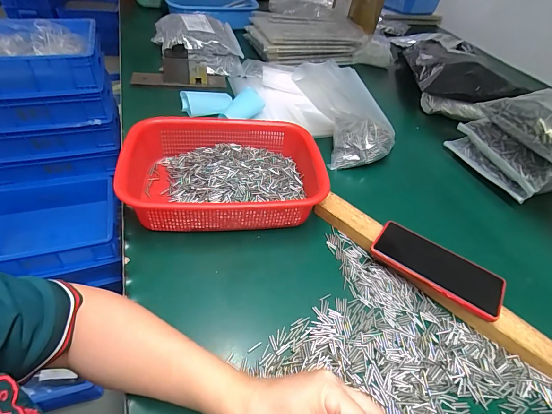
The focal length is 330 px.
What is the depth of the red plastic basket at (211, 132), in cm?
50.7
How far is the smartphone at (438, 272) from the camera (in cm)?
43.7
